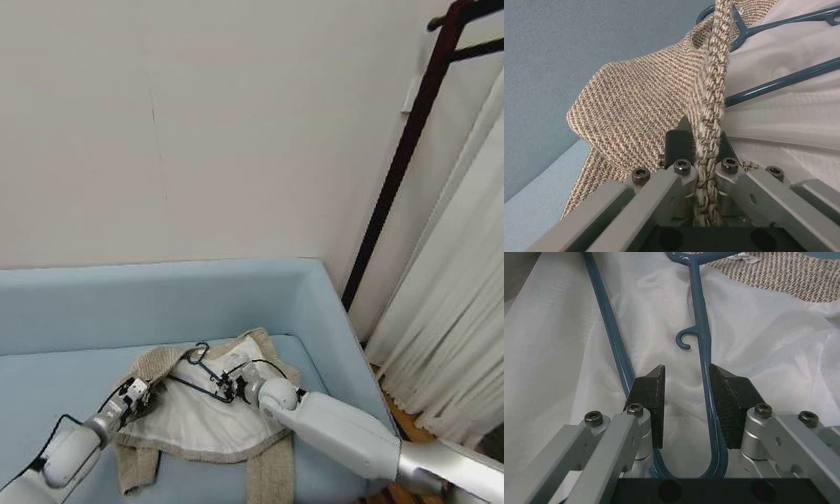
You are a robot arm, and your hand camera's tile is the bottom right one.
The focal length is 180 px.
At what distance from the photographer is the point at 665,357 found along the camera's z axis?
169 mm
